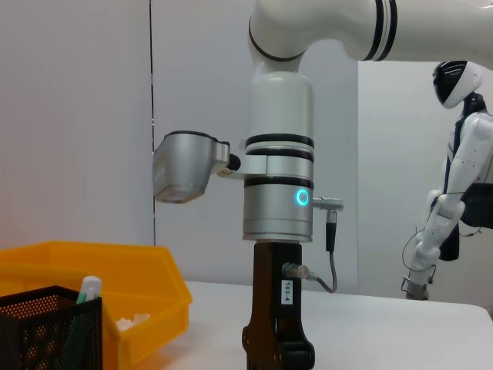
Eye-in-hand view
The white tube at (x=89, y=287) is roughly 16 mm across.
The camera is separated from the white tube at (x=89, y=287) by 386 mm.
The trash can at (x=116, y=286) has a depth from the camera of 591 mm.
